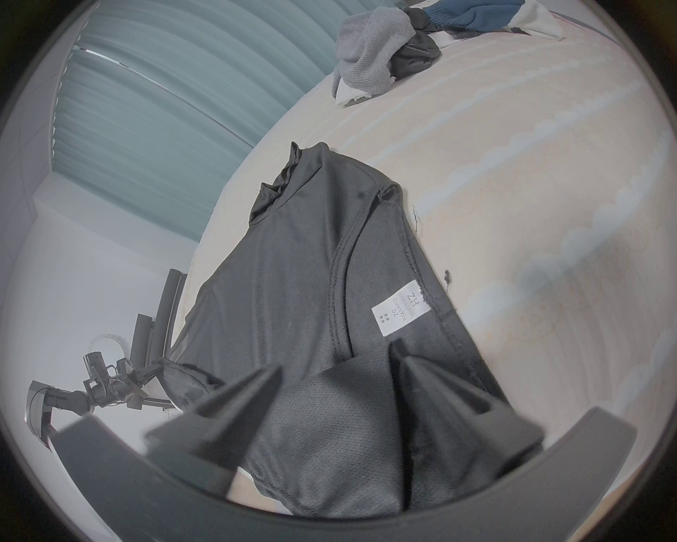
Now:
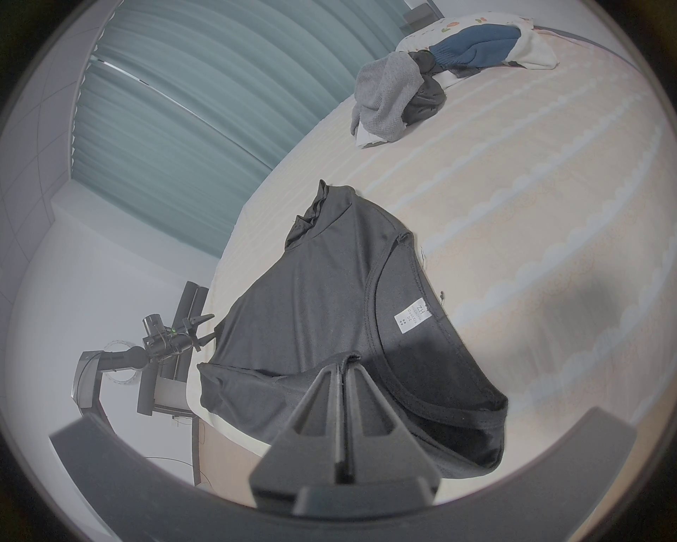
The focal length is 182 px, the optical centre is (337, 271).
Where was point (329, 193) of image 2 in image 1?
[302, 157]
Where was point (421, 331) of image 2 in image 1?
[413, 335]
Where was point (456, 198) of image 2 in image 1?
[461, 142]
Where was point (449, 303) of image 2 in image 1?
[459, 289]
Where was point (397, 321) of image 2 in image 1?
[376, 316]
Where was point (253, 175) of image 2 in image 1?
[236, 155]
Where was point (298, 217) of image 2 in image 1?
[264, 185]
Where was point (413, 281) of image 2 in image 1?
[402, 254]
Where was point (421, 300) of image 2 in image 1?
[414, 283]
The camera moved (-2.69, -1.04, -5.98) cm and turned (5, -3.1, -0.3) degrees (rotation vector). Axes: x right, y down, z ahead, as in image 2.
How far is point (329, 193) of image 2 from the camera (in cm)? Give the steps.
In image 1: (302, 157)
Lens distortion: too large to triangulate
Depth ≈ 34.6 cm
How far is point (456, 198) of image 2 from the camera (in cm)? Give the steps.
In image 1: (461, 142)
Lens distortion: too large to triangulate
Depth ≈ 16.9 cm
